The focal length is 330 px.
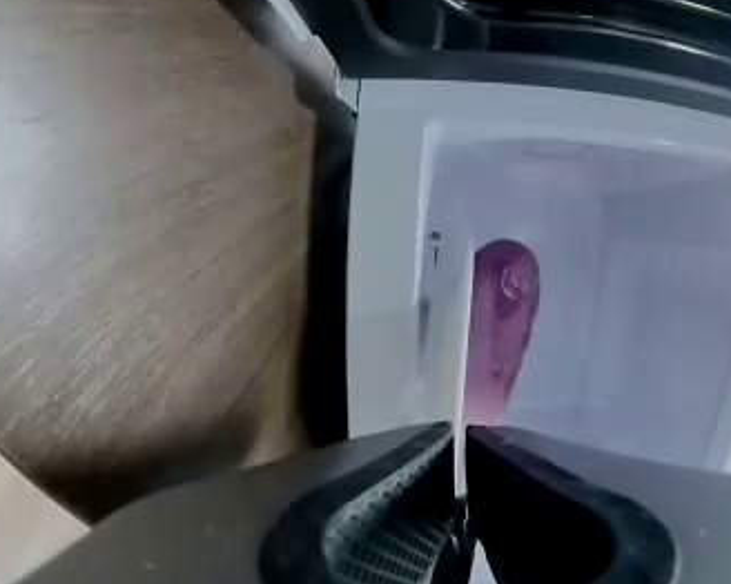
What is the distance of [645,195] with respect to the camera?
0.21 m

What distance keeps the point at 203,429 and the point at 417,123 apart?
130 mm

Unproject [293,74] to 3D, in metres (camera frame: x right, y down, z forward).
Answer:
(-0.032, -0.082, 0.118)

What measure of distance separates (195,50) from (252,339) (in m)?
0.09

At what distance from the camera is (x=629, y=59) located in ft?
0.21

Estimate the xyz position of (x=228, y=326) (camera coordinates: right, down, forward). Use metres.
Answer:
(-0.044, 0.011, 0.111)

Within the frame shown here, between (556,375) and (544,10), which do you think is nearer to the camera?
(544,10)

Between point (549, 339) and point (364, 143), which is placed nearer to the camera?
point (364, 143)

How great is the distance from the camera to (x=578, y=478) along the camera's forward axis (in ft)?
0.21

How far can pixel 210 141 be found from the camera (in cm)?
9.1

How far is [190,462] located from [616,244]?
37.0cm

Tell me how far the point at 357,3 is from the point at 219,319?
100mm

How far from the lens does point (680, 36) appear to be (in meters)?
0.05

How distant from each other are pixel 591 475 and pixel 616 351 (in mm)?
298

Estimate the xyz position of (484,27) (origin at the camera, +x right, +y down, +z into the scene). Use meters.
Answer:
(0.028, -0.073, 0.072)

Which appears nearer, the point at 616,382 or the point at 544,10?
the point at 544,10

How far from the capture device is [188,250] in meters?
0.09

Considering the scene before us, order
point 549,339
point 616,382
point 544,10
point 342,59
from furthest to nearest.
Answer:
point 549,339
point 616,382
point 342,59
point 544,10

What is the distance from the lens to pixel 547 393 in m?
0.37

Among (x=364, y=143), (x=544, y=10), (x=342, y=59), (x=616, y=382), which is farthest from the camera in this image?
(x=616, y=382)

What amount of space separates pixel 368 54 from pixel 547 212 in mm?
310

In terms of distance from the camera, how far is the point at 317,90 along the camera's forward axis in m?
0.14

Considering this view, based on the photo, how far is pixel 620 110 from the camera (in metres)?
0.09
